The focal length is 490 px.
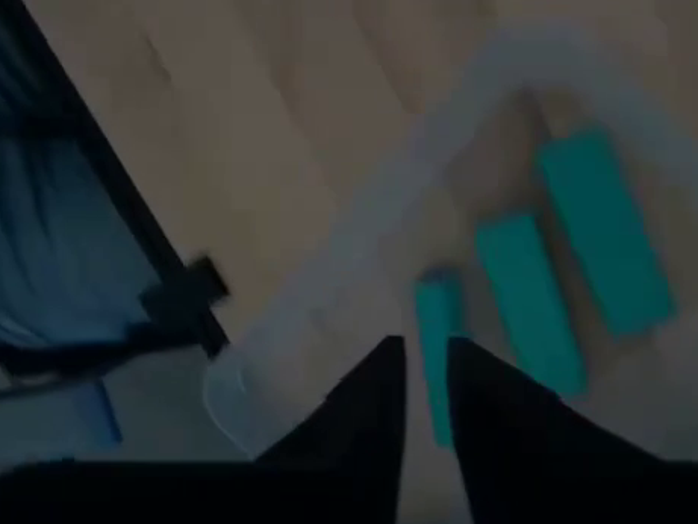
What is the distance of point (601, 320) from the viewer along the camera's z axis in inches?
7.44

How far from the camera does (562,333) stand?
18.1cm

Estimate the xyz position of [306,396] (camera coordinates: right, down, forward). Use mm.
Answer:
(-22, 72, 264)

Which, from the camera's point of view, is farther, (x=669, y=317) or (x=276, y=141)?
(x=276, y=141)

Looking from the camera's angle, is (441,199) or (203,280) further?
(203,280)

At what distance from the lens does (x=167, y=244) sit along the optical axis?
0.28 m

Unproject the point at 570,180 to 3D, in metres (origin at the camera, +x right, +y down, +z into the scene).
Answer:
(0.077, -0.028, 0.166)

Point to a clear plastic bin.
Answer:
(345,302)

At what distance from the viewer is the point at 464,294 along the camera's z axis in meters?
0.21

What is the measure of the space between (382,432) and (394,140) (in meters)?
0.16

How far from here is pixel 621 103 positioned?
0.17 metres

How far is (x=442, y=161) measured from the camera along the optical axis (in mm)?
198

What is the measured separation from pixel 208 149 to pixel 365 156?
3.28 inches

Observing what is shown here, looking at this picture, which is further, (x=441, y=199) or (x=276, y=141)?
(x=276, y=141)

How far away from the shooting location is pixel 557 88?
17.4cm

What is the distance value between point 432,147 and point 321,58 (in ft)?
0.20

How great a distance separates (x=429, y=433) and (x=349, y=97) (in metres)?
0.16

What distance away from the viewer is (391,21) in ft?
0.63
